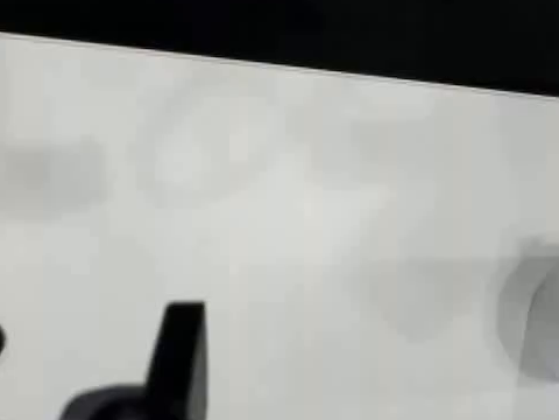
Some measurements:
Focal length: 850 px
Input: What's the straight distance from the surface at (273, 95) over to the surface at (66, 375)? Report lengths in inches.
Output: 8.7 in
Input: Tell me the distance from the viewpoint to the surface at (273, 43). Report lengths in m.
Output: 1.287 m
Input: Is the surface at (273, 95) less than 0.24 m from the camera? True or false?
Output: False
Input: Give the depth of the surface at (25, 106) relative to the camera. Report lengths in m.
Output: 0.514 m
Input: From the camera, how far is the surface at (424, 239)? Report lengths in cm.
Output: 58.1 cm
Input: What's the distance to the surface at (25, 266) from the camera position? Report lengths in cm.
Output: 52.3 cm
